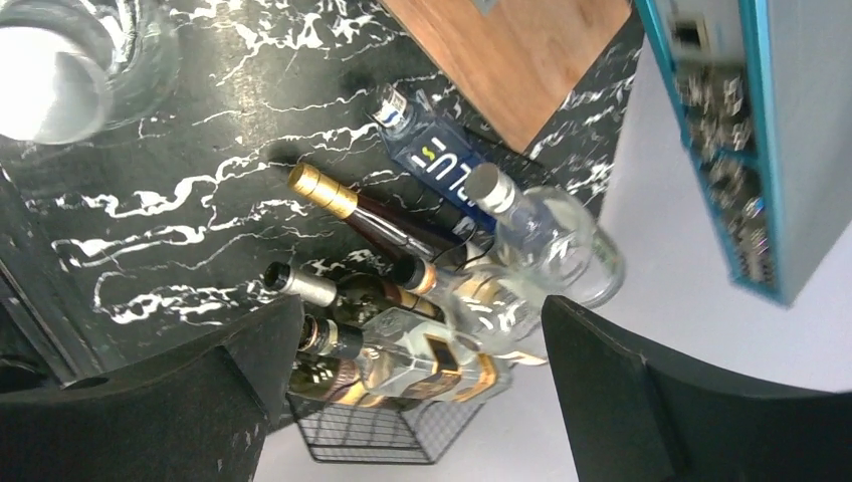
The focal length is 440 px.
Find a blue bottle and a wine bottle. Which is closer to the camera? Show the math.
Blue bottle: pixel (430, 148), depth ≈ 40.0 cm
Wine bottle: pixel (398, 233), depth ≈ 46.4 cm
Depths: 40.0 < 46.4
Closer: blue bottle
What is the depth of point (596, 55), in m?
0.538
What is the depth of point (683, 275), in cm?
64.6
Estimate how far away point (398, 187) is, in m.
0.502
